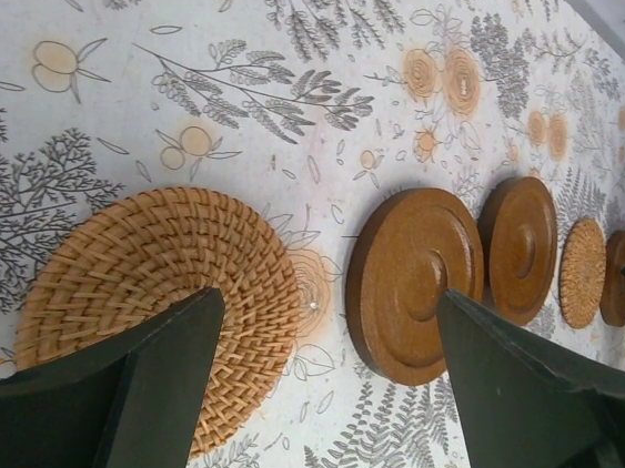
Moving the tan woven coaster located at x=582, y=280 the least distance sideways to touch a side border, which border, right or left, would it touch? Right.
Compared with panning right, does panning the camera left carry more or less chance of the tan woven coaster located at x=582, y=280 blocking the middle of the view? Less.
Viewed in portrait after a clockwise quarter-turn, does the dark brown coaster located at x=621, y=251 lie toward the top or bottom? Bottom.
